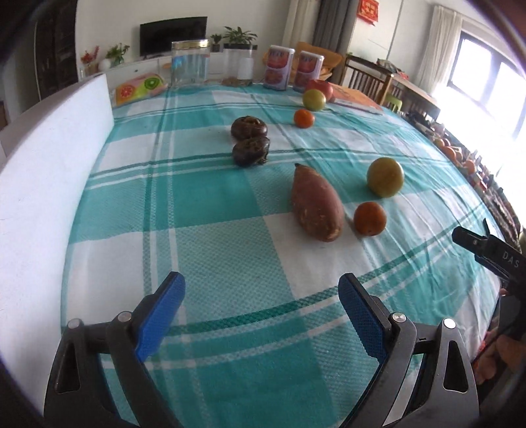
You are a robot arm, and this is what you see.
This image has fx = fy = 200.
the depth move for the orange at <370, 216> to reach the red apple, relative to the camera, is farther
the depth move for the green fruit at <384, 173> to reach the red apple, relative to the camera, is farther
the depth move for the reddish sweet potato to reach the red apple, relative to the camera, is farther
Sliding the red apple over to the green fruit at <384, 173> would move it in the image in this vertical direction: down.
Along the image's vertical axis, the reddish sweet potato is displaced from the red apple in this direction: down.
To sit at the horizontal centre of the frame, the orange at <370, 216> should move left.
